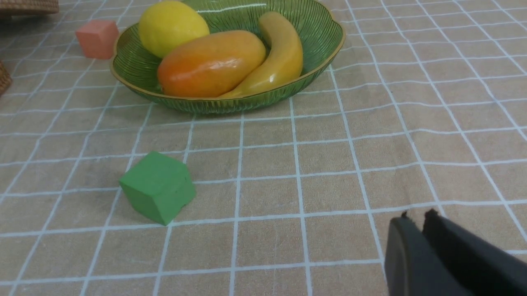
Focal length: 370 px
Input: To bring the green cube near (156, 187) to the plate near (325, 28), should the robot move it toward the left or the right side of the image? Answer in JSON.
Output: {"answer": "right"}
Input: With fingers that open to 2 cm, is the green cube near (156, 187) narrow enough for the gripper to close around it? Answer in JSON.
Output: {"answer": false}
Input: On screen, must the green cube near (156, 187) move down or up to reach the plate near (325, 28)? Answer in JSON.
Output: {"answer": "up"}
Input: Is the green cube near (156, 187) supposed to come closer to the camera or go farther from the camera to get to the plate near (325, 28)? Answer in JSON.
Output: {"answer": "farther"}
